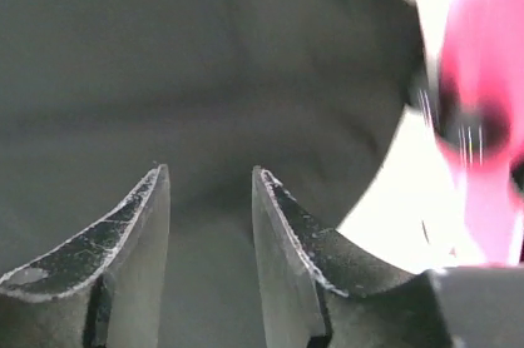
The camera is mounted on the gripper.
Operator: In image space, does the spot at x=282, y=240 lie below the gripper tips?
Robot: Yes
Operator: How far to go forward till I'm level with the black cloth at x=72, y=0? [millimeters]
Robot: About 168 mm
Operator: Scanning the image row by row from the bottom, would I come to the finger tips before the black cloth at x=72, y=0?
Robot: Yes
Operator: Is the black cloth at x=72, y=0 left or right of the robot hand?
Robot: Left
